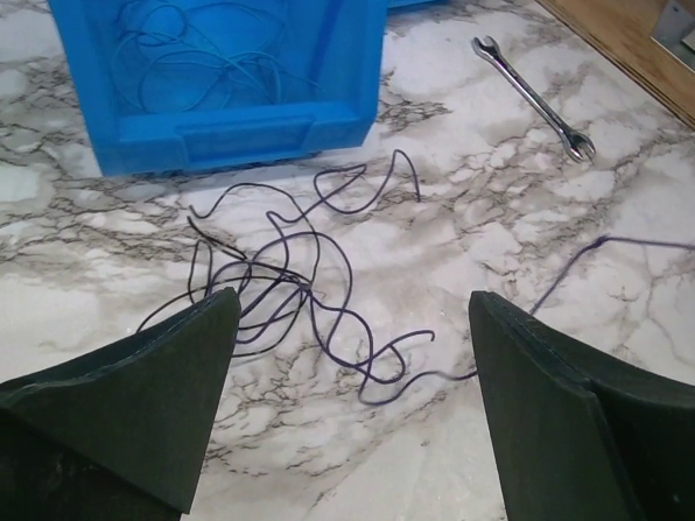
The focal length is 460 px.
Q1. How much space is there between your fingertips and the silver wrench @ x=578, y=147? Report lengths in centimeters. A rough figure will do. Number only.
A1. 34

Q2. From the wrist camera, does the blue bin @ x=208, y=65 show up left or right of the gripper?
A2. left

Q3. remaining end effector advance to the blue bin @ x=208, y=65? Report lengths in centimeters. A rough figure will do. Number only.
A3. 21

